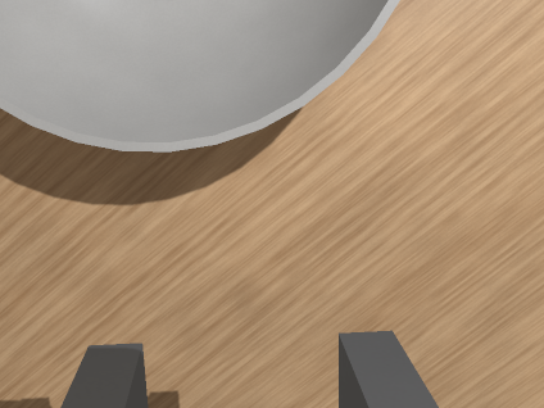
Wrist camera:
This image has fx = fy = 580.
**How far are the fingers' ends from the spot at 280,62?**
That's about 12.3 cm.

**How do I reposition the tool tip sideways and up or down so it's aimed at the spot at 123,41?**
4.1 cm left and 6.3 cm up to line up with the spot at 123,41.

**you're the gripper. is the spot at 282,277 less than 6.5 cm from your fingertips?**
no

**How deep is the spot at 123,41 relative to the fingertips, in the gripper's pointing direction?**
Estimated 13.0 cm.

